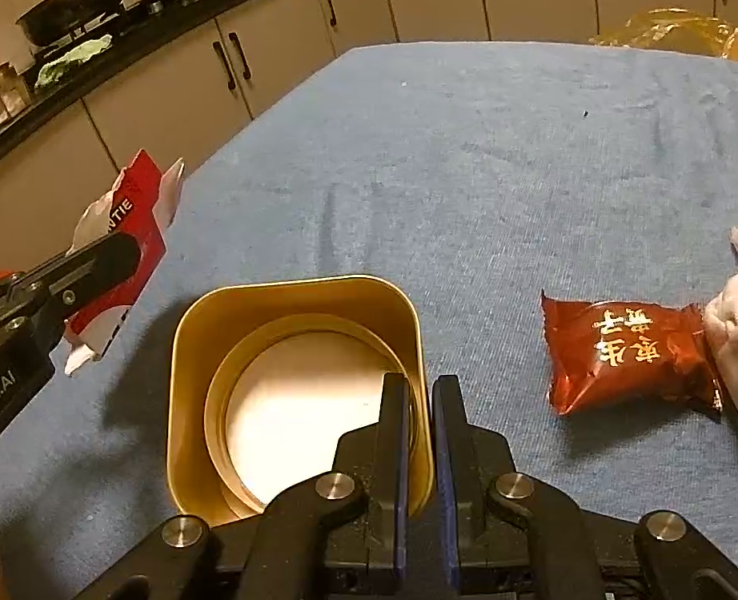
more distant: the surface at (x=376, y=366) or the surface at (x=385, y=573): The surface at (x=376, y=366).
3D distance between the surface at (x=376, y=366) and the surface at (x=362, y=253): 12.2 cm.
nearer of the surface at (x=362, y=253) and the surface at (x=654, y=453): The surface at (x=654, y=453).
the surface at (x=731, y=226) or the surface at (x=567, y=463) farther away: The surface at (x=731, y=226).
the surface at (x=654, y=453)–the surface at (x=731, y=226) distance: 13.6 cm.
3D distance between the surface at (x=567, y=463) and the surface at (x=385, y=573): 10.8 cm.
